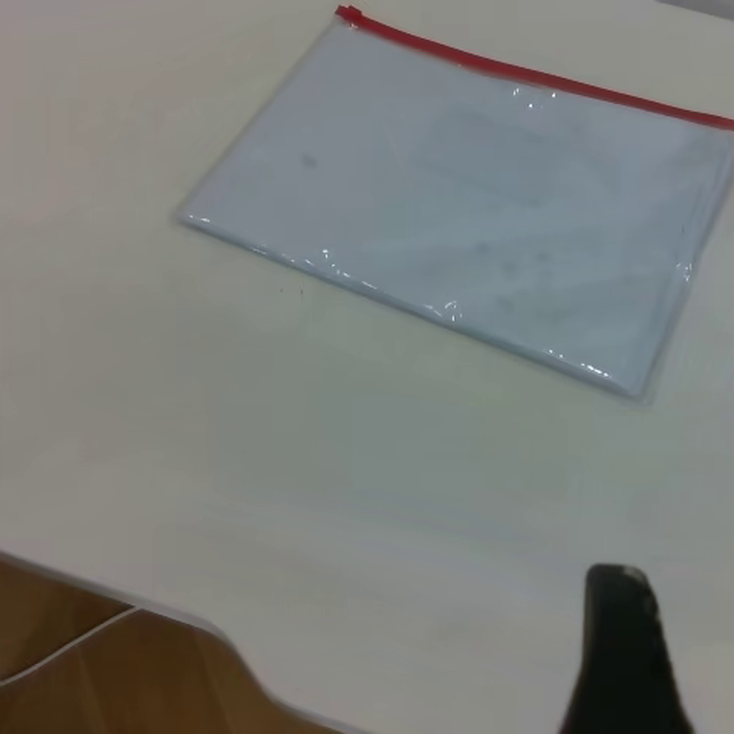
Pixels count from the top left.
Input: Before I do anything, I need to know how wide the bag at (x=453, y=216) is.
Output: 314 mm
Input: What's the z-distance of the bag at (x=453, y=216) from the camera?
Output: 607 mm
